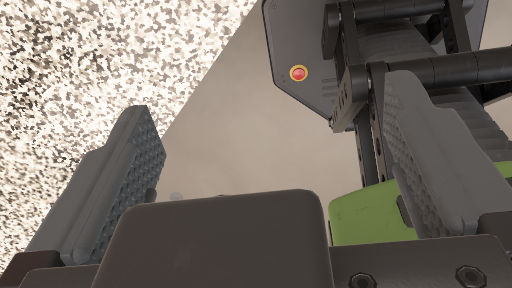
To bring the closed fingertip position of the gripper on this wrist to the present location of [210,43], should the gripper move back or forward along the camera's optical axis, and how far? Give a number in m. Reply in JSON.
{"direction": "forward", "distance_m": 0.263}

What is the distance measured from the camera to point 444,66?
0.473m

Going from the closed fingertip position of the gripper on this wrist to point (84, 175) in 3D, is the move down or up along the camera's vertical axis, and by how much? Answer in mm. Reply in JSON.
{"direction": "down", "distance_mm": 21}

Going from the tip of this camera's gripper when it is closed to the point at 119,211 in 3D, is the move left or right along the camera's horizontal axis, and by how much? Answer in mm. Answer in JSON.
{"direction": "left", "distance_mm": 49}

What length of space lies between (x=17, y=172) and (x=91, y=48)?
0.250 m

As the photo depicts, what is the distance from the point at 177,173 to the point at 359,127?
1044mm

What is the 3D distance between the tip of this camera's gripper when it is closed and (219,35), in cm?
28.2

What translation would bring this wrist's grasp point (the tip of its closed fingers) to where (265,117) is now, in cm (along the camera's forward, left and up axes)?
(121.4, -3.0, 8.5)

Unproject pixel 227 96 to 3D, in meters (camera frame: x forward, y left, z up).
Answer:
(1.324, 0.100, 0.167)

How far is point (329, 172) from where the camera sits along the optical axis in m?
1.523

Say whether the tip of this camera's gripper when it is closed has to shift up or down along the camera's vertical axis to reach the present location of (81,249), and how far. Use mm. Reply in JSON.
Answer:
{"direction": "down", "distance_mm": 39}

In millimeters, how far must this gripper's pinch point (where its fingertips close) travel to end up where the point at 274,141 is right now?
1281

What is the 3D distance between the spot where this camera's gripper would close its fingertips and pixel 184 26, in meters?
0.289

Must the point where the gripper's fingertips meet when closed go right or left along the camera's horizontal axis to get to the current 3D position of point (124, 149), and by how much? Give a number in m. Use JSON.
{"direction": "left", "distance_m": 0.050}

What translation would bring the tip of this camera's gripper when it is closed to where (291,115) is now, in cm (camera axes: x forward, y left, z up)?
(120.6, -12.4, 9.2)

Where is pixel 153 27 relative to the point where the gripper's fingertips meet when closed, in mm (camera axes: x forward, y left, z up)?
(254, 116, 116)

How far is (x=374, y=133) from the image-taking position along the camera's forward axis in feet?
1.653

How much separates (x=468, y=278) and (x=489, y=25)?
4.367ft

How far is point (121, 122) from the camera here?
0.145 m

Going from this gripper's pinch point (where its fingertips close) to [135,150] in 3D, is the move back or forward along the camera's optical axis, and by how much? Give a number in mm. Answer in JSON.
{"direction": "back", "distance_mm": 24}
